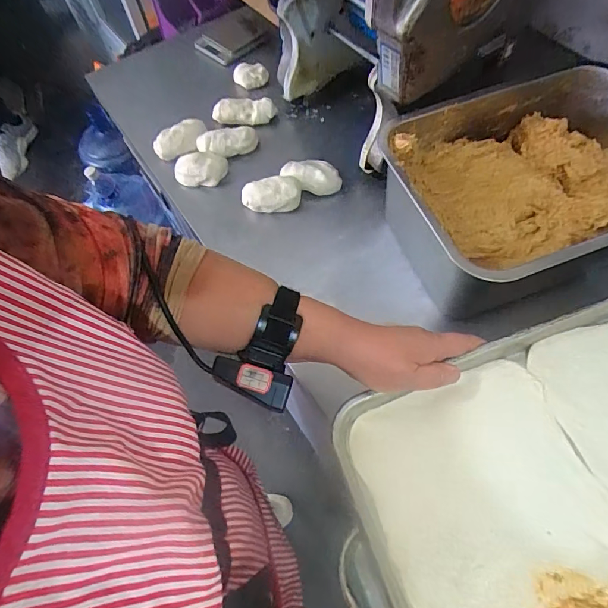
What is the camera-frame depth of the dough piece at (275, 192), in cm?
67.0
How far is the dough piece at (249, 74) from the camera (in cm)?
80.6
